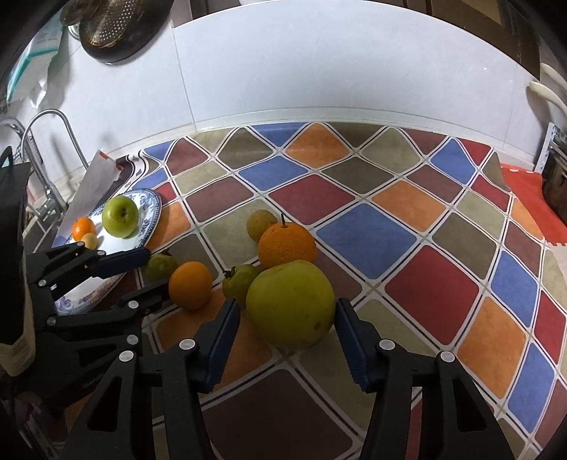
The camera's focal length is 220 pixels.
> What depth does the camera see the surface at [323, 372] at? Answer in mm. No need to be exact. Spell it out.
One hundred thirteen millimetres.
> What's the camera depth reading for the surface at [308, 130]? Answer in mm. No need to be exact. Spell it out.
Two hundred seventy-six millimetres.
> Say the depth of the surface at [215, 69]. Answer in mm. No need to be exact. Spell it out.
Two hundred forty millimetres.
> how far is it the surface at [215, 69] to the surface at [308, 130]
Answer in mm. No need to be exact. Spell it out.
One hundred seventy-seven millimetres.
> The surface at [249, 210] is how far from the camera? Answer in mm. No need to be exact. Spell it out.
Two hundred nineteen millimetres.
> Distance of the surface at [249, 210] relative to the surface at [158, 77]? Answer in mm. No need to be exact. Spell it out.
Three hundred three millimetres.
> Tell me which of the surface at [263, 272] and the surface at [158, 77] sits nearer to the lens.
The surface at [263, 272].
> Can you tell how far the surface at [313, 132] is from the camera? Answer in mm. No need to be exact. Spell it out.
Two hundred seventy-six millimetres.
